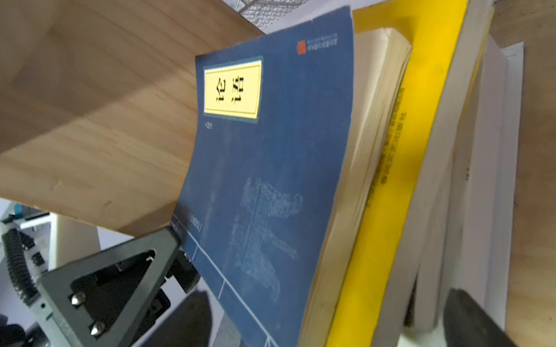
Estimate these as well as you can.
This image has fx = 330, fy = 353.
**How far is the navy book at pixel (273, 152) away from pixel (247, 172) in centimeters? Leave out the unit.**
2.8

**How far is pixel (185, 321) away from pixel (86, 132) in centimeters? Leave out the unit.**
20.5

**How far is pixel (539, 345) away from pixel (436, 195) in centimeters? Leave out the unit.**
7.3

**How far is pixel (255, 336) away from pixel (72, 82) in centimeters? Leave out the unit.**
20.9

